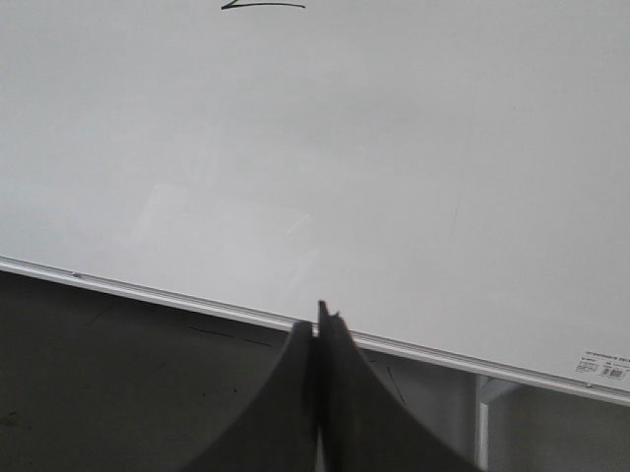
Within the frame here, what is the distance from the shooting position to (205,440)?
1080 mm

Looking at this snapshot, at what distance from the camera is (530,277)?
1.384 ft

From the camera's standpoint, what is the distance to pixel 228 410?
3.660 ft

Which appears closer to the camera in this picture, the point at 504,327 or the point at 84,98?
the point at 84,98

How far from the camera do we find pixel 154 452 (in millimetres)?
1059

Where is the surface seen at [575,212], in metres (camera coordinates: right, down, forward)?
(0.210, -0.009, 0.390)

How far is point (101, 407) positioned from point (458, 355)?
92.4 cm

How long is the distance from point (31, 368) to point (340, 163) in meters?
1.069

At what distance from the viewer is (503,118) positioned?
14.35 inches

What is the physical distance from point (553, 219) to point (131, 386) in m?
1.028

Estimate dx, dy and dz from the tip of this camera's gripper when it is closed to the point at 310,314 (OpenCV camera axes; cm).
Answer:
(-0.5, 5.6, 36.2)

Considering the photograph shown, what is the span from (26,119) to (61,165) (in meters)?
0.048

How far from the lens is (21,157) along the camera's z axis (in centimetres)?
44.8

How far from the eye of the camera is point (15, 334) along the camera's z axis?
1171mm

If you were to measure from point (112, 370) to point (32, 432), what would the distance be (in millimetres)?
197

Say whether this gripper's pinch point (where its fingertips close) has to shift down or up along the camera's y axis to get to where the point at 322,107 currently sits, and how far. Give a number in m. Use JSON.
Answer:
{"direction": "up", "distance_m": 0.124}

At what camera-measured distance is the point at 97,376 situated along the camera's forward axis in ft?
3.729

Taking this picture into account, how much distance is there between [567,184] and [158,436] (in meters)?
1.011

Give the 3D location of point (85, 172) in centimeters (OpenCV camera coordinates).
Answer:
(-20.6, -4.7, 44.3)

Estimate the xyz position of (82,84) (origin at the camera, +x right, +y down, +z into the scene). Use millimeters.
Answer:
(-190, -116, 403)

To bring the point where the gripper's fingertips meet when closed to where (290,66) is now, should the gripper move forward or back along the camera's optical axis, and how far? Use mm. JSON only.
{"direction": "forward", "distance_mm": 254}

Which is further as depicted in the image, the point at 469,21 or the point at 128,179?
the point at 128,179

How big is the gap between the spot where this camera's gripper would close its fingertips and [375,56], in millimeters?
290

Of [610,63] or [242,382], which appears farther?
[242,382]

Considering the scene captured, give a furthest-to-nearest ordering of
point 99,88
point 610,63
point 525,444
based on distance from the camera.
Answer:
point 525,444 > point 99,88 > point 610,63

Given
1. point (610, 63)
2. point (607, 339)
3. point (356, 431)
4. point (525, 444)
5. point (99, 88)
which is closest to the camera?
point (356, 431)

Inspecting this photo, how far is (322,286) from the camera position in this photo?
0.461m
